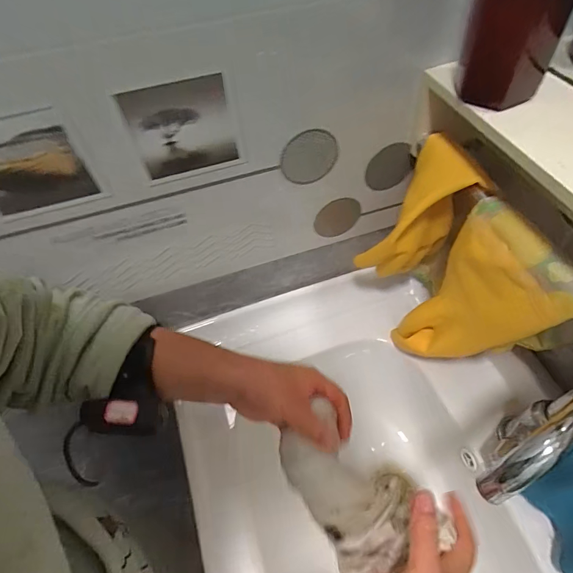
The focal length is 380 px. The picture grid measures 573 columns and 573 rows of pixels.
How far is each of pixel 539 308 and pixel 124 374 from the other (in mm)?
388

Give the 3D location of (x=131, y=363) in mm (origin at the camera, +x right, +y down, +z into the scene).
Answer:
(-144, 72, 360)

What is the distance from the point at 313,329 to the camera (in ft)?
2.049

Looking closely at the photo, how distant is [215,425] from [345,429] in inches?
10.20

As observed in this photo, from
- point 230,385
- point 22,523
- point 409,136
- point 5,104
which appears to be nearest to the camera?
point 22,523

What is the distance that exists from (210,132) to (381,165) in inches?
8.98

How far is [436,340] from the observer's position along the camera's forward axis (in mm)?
496

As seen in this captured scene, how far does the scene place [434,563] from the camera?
269mm

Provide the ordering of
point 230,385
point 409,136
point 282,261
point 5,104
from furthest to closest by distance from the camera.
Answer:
point 282,261
point 409,136
point 230,385
point 5,104

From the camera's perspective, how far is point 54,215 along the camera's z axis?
1.259ft

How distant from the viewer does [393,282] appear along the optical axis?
647mm

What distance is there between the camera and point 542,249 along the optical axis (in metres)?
0.331

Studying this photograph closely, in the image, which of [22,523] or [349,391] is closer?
[22,523]

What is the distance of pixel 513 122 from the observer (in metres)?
0.351

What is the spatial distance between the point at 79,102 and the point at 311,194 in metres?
0.269

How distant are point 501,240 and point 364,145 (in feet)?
0.637

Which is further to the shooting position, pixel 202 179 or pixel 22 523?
pixel 202 179

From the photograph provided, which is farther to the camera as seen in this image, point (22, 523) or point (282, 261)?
point (282, 261)

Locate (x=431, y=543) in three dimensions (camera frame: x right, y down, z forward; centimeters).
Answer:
(10.7, 19.0, 27.9)

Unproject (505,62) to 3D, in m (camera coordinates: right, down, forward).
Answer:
(0.185, -0.189, 0.313)

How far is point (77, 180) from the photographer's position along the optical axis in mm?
364

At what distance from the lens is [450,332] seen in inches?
18.45

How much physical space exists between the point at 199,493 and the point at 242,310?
10.64 inches
